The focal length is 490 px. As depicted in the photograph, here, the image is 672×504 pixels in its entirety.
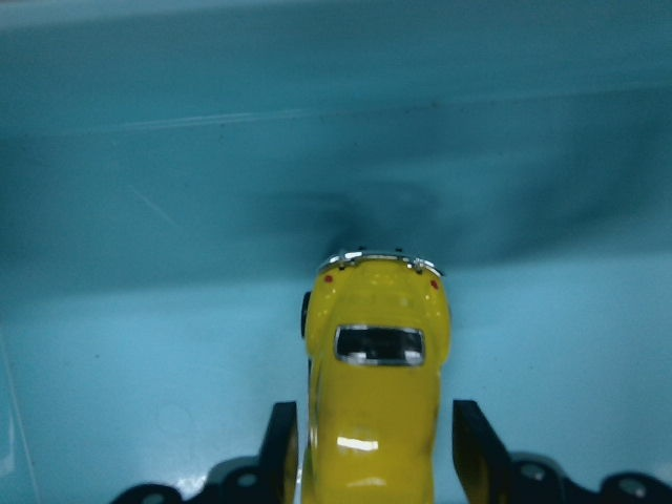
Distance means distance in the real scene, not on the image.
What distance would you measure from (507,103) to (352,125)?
0.054 m

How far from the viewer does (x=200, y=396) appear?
0.191m

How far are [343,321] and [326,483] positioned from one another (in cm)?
4.4

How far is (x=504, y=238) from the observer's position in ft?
0.580

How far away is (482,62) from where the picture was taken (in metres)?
0.166

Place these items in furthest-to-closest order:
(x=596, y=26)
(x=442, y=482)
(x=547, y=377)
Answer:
(x=547, y=377) → (x=596, y=26) → (x=442, y=482)

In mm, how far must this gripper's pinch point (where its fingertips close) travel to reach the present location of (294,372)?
42

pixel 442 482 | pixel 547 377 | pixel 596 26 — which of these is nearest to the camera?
pixel 442 482

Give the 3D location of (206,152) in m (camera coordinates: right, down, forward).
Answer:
(-0.047, -0.035, 0.174)

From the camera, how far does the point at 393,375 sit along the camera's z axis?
0.137 meters

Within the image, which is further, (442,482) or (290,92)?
(290,92)

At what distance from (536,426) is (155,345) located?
150 mm

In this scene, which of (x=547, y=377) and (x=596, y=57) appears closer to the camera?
(x=596, y=57)

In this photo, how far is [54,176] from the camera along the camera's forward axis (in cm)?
17.7

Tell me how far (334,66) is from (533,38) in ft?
0.223

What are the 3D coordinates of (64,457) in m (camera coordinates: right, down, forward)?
(-0.111, 0.084, 0.198)

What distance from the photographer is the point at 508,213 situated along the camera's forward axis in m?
0.175

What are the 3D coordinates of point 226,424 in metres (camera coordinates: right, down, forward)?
(-0.044, 0.068, 0.193)

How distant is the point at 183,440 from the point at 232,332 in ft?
0.166

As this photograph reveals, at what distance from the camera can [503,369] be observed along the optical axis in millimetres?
186

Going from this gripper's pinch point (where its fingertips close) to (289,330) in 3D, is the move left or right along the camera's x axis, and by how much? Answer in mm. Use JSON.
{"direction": "left", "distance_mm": 30}

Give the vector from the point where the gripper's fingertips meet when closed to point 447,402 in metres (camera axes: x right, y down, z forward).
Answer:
(0.031, 0.000, 0.028)

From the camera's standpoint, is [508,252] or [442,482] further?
[508,252]

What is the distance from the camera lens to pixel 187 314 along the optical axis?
0.608 ft

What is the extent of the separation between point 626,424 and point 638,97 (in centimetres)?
12.3

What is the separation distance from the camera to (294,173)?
0.175 m

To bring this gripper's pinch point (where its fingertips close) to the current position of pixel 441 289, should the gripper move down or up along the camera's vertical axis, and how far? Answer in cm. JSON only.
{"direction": "up", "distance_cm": 4.6}
